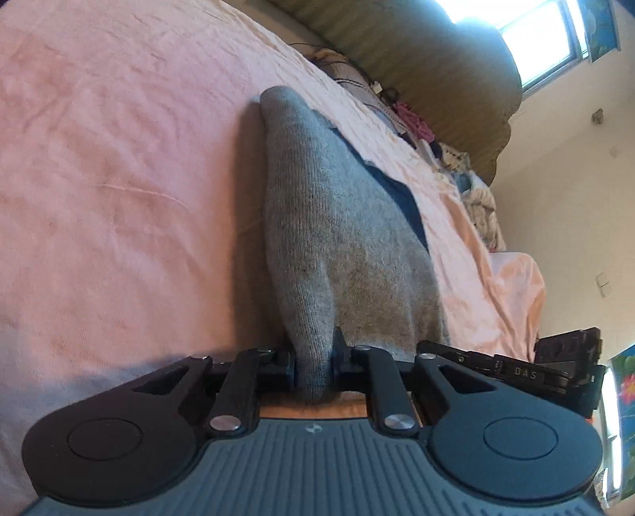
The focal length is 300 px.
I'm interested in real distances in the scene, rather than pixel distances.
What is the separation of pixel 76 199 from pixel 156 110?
0.091 m

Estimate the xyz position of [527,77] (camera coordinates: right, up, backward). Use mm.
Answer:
(1332, 1155, -1194)

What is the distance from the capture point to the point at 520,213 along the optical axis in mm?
1891

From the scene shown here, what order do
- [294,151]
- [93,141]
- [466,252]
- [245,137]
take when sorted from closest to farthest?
[93,141] < [294,151] < [245,137] < [466,252]

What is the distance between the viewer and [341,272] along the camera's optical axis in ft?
0.488

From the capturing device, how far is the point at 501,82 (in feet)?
3.894

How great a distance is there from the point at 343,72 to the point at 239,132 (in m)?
0.929

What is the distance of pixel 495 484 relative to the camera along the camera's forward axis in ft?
0.115

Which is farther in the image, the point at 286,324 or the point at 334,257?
the point at 334,257

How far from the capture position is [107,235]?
103 mm

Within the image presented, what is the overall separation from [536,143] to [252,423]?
2.544 m

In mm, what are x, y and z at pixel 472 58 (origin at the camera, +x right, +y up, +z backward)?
(809, 1038, -1072)

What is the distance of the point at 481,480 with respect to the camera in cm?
3.7

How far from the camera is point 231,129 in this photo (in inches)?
7.90

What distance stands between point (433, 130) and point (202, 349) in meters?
1.763

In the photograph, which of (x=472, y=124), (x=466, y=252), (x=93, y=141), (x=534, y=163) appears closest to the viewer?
(x=93, y=141)

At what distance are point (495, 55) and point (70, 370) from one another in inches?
71.34

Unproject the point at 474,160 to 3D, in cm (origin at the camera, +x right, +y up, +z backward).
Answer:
(111.5, 71.3, -173.6)

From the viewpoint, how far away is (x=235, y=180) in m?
0.178

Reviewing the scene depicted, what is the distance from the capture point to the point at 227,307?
0.438 feet

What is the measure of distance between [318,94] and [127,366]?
42.7 centimetres

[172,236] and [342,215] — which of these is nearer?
[172,236]
